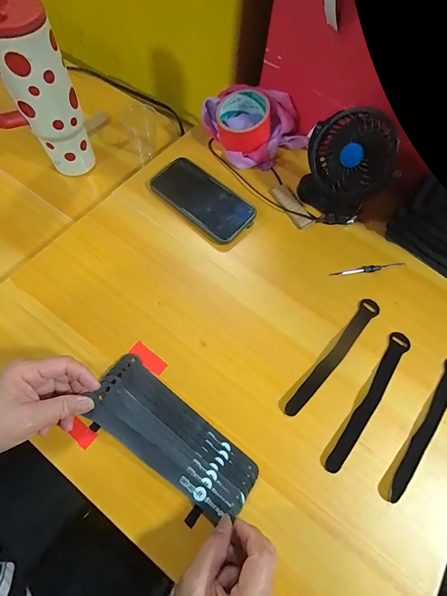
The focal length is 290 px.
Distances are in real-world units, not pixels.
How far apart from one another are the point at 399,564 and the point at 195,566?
210 mm

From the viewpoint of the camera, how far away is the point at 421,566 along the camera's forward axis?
0.948 feet

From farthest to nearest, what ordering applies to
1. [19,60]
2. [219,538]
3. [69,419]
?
1. [19,60]
2. [69,419]
3. [219,538]

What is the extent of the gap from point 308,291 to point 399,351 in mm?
139

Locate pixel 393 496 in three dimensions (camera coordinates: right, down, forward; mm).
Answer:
(183, 215, 311)

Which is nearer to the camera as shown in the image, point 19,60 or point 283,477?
point 283,477

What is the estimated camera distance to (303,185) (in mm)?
470

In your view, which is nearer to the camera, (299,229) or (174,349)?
(174,349)

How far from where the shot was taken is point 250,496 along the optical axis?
0.297 metres

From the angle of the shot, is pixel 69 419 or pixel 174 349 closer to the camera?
pixel 69 419

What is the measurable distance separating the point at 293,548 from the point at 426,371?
26.0 cm

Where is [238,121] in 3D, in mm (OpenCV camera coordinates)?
(27, -309, 502)

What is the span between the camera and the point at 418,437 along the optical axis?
0.335 metres

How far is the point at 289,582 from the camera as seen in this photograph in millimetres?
276

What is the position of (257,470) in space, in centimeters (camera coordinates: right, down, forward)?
(3.7, 18.5, 30.9)

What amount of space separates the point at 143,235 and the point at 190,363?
202 millimetres

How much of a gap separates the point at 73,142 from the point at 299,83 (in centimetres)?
38.2

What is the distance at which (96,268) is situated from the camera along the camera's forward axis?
40.4cm

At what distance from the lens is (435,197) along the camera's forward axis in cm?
39.4

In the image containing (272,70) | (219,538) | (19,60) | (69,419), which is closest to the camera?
(219,538)

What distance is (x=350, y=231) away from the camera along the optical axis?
45.0 cm

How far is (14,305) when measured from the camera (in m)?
0.364

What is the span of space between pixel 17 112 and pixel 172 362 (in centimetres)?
41.1
